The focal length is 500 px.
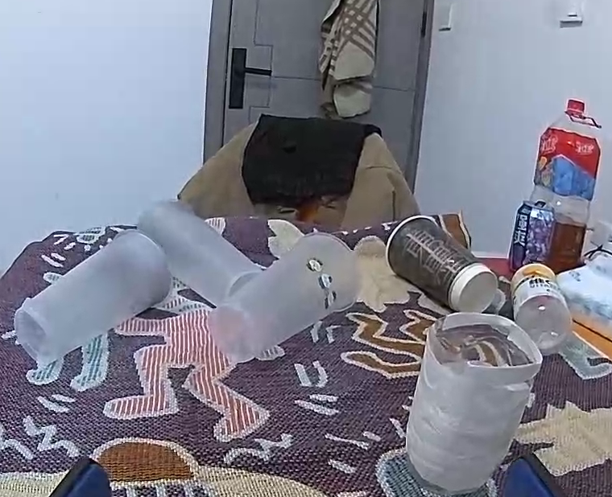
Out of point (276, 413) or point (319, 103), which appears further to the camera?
point (319, 103)

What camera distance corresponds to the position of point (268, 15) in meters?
1.761

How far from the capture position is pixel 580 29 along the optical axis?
1.145 metres

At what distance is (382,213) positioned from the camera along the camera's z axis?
1.104m

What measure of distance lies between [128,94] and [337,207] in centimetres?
103.5

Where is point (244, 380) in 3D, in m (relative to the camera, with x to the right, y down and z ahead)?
(-0.051, 0.108, 0.396)

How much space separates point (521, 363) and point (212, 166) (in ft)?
3.564

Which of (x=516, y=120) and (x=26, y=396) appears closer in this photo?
(x=26, y=396)

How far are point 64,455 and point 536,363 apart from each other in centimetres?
30.3

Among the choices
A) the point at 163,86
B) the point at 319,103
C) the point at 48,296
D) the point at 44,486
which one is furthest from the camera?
the point at 319,103

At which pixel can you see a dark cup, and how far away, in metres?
(440, 266), 0.560 metres

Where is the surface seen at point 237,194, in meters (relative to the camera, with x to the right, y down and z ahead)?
(-0.171, -0.138, 1.232)

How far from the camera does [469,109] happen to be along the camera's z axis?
1716 mm

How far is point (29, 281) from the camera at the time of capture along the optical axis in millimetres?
514

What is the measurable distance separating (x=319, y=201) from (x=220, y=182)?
0.832 ft

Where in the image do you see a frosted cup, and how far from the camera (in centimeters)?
(92, 309), 42.3 centimeters

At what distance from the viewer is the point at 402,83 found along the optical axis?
6.504 ft

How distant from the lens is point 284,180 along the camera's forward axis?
1203 mm

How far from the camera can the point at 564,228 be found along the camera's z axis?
741mm
